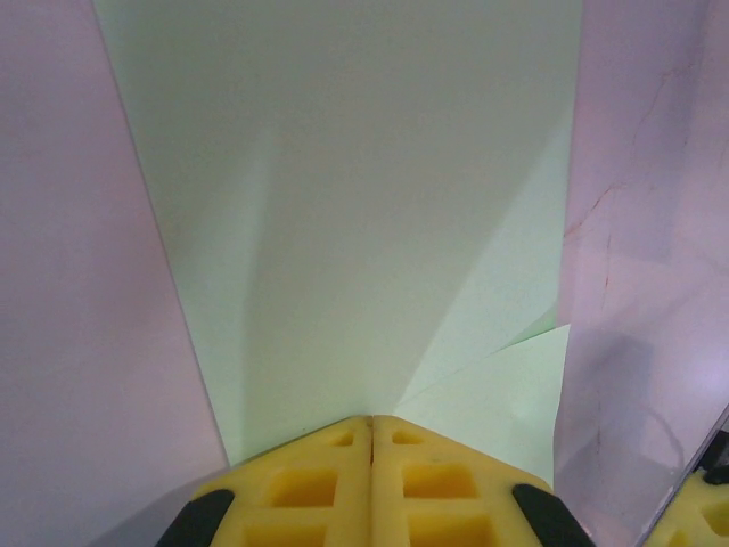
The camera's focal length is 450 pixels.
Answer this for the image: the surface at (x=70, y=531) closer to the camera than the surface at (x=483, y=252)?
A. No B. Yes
B. Yes
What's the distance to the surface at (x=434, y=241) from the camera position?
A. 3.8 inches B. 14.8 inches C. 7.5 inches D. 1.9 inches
A. 3.8 inches
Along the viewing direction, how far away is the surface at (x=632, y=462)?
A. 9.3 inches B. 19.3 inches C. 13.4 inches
A. 9.3 inches
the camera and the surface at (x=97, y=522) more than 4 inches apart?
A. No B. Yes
A. No
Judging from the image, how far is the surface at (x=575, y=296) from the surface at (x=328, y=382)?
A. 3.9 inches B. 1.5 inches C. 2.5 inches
A. 3.9 inches
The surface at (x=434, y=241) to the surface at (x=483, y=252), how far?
0.7 inches
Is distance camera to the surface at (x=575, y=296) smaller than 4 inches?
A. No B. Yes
A. No
